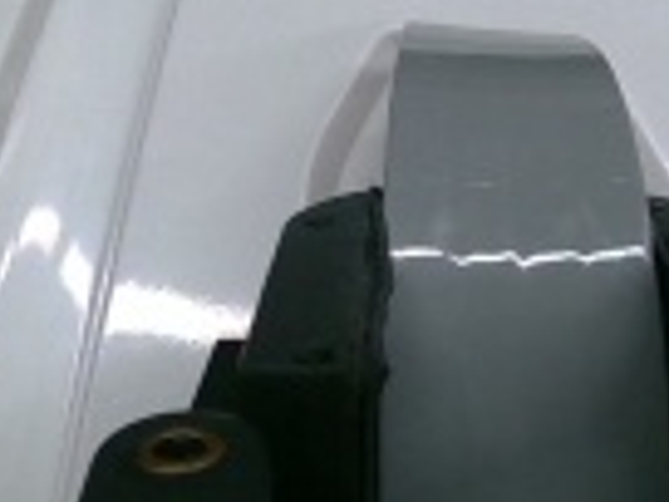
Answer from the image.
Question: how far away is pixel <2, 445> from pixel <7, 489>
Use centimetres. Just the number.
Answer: 0.6

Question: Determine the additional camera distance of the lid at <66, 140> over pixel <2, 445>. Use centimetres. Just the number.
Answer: 3.9

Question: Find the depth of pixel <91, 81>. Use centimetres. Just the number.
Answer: 17.0

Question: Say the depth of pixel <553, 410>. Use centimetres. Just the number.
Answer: 8.8

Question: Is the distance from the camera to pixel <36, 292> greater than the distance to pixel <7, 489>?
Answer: Yes

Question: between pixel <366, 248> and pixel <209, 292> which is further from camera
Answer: pixel <209, 292>

